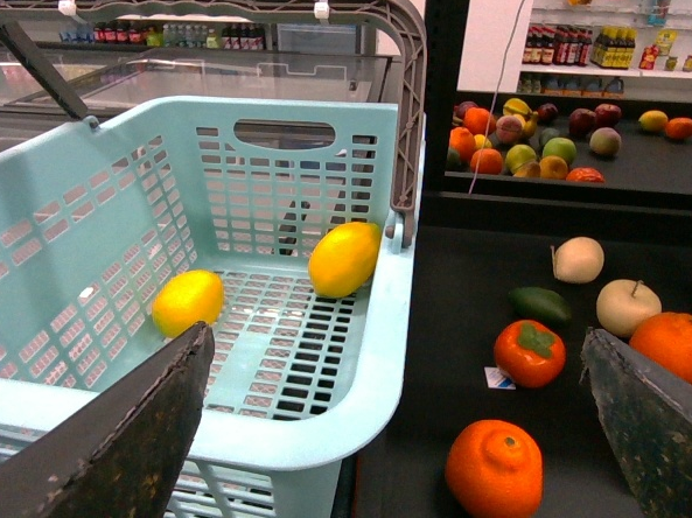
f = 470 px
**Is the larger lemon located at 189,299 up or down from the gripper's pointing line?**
Down.

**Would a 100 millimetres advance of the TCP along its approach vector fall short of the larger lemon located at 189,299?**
Yes.

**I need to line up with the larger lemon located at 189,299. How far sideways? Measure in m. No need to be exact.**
Left 0.16 metres.

